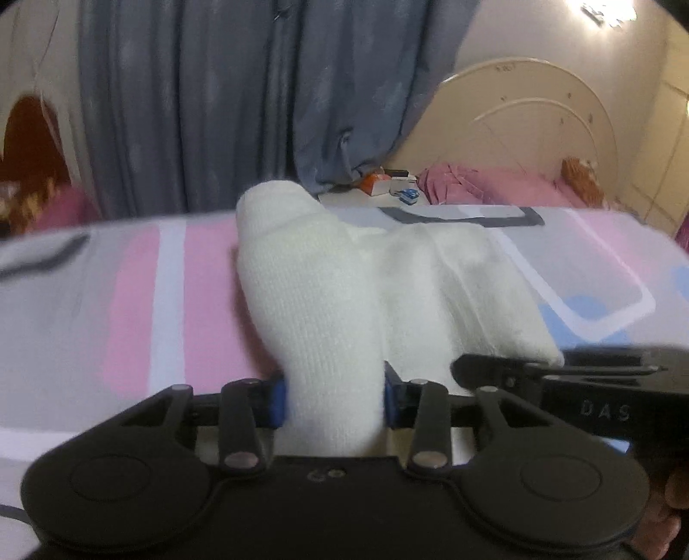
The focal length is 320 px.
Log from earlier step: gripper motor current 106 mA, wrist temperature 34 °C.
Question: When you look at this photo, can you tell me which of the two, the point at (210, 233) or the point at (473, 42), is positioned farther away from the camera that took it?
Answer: The point at (473, 42).

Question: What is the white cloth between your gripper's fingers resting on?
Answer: A patterned sheet

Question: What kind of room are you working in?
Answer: It looks like a bedroom with curtains and a rounded headboard in the background.

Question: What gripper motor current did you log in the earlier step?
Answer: The gripper motor current I logged was 106 mA.

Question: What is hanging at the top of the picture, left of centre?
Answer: A grey-blue curtain is hanging there.

